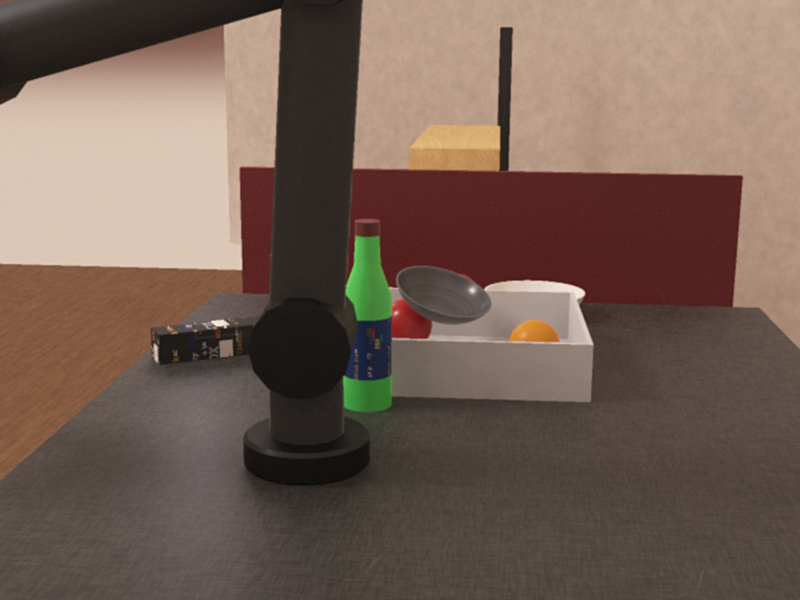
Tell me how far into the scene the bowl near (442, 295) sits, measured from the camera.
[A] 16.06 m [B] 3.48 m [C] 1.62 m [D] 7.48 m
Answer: C
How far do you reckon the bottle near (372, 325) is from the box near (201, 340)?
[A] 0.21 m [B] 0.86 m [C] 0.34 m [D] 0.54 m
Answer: C
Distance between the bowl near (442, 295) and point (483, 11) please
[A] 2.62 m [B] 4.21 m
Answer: B
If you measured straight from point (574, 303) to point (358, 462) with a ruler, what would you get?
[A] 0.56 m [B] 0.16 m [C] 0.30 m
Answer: A
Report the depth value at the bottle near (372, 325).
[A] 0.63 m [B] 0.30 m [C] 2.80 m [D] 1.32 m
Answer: D
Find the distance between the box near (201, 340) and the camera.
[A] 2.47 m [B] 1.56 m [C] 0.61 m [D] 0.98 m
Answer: B
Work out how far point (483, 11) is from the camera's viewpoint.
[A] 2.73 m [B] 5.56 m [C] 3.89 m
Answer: B
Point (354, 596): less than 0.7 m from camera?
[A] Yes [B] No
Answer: B
